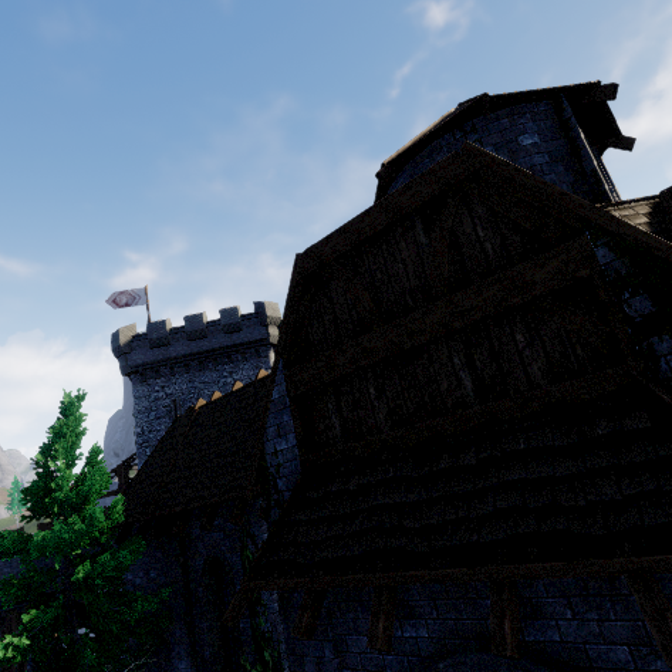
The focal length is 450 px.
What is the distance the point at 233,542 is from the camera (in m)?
12.5

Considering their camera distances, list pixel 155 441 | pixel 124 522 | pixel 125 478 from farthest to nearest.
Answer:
pixel 125 478, pixel 155 441, pixel 124 522

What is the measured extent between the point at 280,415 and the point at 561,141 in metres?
7.27

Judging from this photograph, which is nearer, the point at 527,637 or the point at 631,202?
the point at 527,637

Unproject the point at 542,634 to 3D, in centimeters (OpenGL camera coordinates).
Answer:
(195, -276, -434)

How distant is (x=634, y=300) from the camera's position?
3839mm

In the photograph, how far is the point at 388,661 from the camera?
18.0 ft

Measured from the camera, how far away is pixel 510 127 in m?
8.41

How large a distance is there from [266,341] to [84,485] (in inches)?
854

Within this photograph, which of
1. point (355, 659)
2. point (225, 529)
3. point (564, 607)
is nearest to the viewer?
point (564, 607)

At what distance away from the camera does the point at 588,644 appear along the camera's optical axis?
160 inches

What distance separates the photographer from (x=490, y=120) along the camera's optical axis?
28.1 ft

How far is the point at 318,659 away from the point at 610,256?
19.6ft

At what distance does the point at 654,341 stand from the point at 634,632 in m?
2.45

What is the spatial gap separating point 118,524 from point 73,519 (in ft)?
13.9

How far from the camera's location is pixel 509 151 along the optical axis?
8325mm

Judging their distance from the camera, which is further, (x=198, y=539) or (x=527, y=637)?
(x=198, y=539)

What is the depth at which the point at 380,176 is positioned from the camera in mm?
9448

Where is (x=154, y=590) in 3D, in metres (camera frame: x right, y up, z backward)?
(-5.52, -7.71, -14.99)

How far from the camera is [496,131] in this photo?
847cm

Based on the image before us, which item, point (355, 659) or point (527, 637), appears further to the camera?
point (355, 659)

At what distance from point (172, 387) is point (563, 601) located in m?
31.8

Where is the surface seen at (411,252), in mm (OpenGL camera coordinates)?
(962, 1084, -5588)
